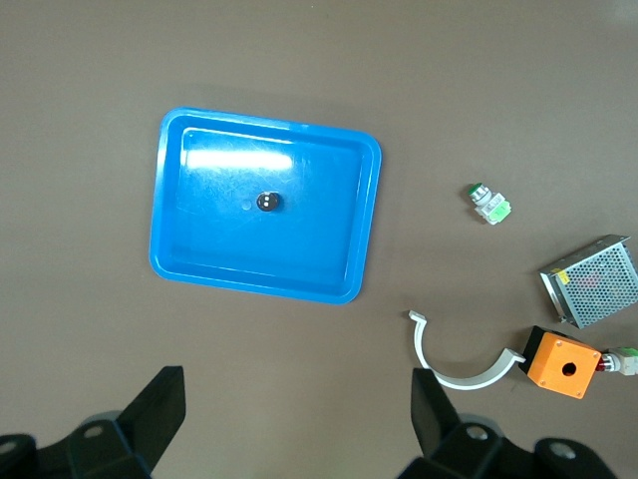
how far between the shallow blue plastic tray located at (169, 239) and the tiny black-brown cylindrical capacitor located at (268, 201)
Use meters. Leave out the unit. 0.182
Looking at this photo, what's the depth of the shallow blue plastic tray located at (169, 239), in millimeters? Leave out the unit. 617
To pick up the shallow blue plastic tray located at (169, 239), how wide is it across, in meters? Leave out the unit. 0.334
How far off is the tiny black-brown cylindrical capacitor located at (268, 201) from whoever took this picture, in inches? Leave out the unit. 22.3
